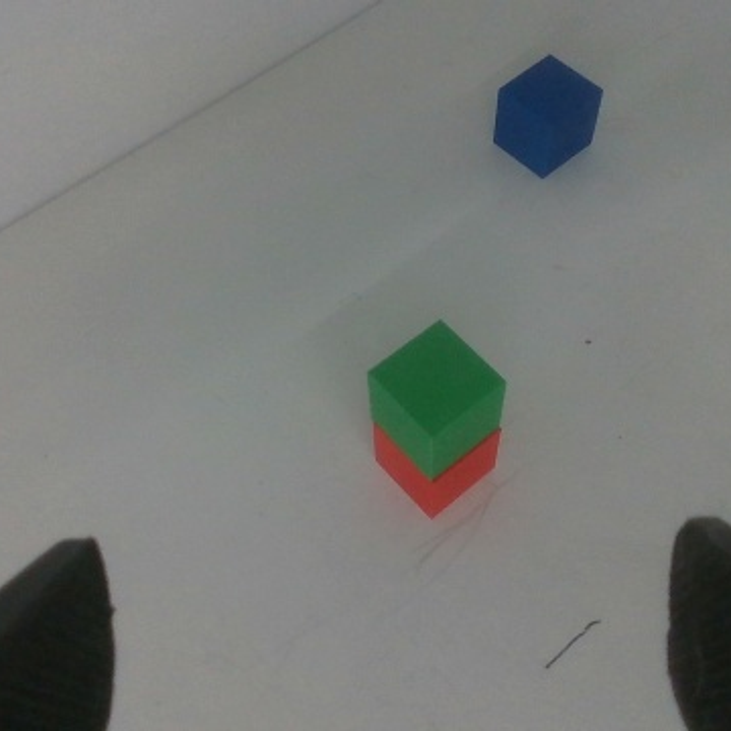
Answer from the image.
With x set to the green cube located at [437, 388]'s center column, would img[:, x:] contain the blue cube located at [551, 100]'s center? yes
Numbering them 1 and 2 from the left in this photo, which gets number 1, the green cube located at [437, 388] or the blue cube located at [551, 100]? the green cube
